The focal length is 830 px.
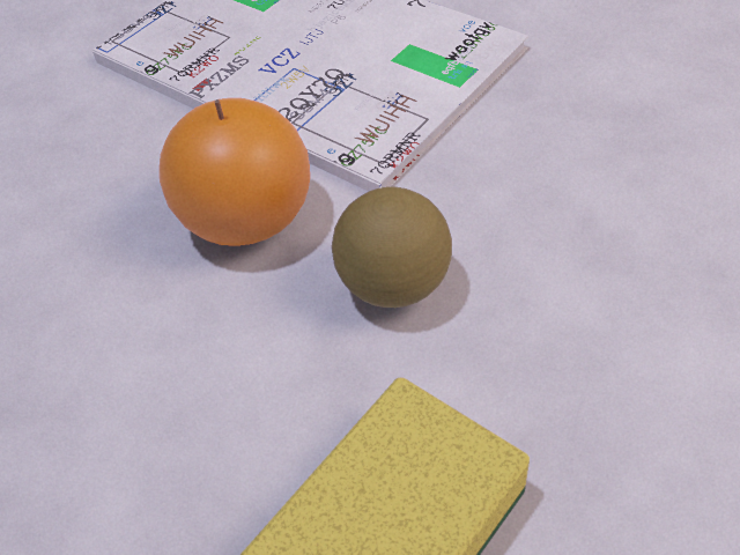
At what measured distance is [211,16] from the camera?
56.2cm

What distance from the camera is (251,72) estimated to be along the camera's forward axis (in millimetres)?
518

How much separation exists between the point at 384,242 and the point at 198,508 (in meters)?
0.14

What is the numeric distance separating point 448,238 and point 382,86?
159 mm

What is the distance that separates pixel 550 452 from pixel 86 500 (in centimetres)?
19.6

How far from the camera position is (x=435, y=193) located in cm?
45.2

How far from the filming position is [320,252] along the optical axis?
43.0 cm

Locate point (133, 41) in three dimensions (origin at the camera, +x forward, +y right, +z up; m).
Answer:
(0.549, -0.156, 0.156)

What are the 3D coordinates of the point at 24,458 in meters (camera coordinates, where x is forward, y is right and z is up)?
(0.365, -0.151, -0.079)

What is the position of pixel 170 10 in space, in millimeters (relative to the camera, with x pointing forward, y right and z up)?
(570, -136, 182)

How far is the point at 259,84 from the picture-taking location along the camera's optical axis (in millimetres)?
509

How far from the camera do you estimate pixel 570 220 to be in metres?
0.43

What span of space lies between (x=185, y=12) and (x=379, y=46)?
0.467 feet

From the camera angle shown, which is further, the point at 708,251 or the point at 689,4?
the point at 689,4

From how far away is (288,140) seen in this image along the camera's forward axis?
0.40 m

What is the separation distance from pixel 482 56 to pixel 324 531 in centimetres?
32.2

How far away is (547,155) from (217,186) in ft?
0.62

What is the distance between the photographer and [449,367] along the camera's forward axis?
14.93 inches

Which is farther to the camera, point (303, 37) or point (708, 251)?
point (303, 37)

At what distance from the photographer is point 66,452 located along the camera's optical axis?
365mm

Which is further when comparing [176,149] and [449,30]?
[449,30]
